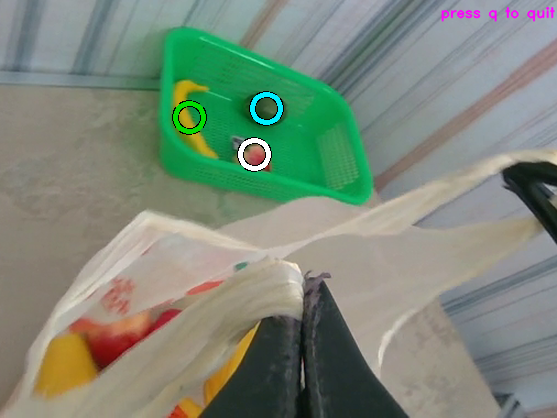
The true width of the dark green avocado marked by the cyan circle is 7.9 cm.
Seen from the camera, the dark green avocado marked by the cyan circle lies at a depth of 75.6 cm.
